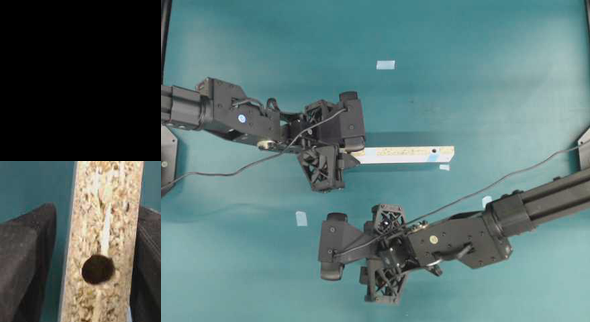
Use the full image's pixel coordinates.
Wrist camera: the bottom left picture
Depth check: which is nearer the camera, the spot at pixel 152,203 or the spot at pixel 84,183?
the spot at pixel 84,183
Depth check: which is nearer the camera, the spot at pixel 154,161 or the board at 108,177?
the board at 108,177
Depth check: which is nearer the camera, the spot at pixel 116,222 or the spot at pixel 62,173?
the spot at pixel 116,222
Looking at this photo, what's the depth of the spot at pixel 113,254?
about 0.13 m
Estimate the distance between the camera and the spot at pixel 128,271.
about 0.13 m
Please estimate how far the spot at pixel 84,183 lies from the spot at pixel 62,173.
about 0.03 m
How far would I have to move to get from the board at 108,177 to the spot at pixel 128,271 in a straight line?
about 0.02 m
